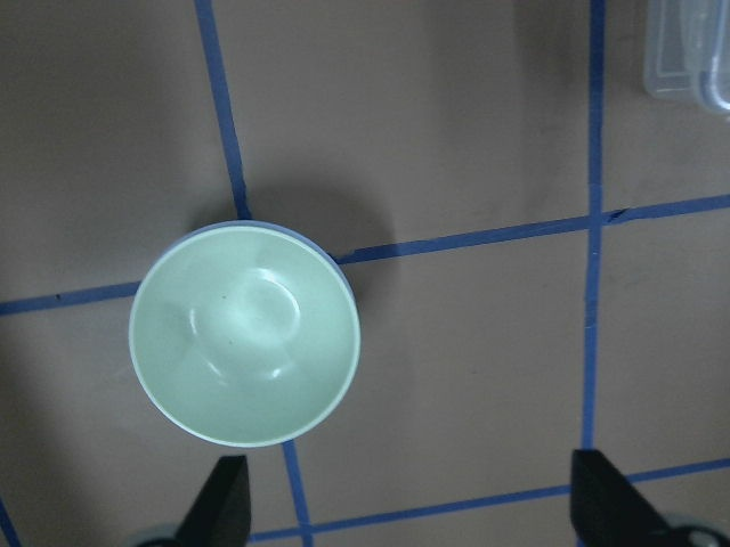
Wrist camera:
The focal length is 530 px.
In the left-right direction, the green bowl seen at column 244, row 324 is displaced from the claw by 9.8cm to the left.
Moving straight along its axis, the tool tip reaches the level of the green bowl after 21.2cm.
